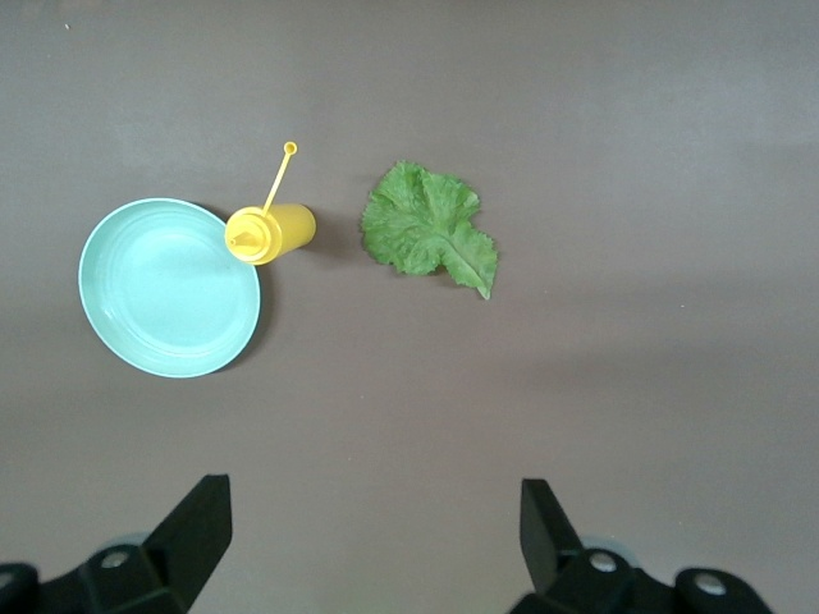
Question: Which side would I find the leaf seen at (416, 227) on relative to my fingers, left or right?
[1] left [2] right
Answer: 2

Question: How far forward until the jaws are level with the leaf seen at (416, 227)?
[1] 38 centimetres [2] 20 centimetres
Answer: 1

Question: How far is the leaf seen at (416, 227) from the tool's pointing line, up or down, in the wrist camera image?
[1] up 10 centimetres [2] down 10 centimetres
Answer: 1

